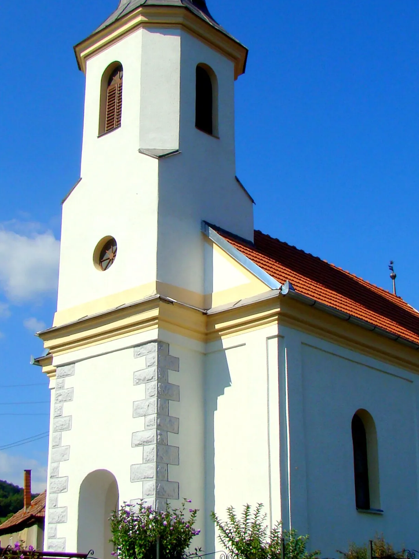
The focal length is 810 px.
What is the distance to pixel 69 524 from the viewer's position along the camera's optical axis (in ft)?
45.3

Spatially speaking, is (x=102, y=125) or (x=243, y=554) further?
(x=102, y=125)

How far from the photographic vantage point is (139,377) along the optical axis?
44.3ft

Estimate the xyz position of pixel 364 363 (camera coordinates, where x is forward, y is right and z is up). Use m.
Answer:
(15.28, 2.94, -1.59)

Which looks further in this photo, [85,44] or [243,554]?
[85,44]

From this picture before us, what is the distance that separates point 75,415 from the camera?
1436cm

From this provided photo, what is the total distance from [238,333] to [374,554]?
15.3 feet

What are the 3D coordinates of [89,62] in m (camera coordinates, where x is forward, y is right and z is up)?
(16.90, -2.52, 4.57)

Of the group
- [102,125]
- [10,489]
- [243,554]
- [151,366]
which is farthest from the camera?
[10,489]

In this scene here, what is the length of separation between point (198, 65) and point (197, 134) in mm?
1671

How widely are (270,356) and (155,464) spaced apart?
8.37ft

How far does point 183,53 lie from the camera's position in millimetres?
15943

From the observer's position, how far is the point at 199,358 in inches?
559

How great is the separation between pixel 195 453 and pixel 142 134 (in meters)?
6.04

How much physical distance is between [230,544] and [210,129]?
323 inches

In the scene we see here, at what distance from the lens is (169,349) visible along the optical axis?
44.7ft

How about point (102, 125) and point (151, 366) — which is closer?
point (151, 366)

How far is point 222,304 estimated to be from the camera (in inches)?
558

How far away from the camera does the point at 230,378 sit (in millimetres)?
13787

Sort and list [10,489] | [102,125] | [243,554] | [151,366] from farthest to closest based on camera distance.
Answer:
1. [10,489]
2. [102,125]
3. [151,366]
4. [243,554]

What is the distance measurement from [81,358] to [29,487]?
25589 millimetres

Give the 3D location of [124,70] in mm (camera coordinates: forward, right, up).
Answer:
(16012, -1686, 4157)

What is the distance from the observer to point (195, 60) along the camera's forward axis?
53.2 feet
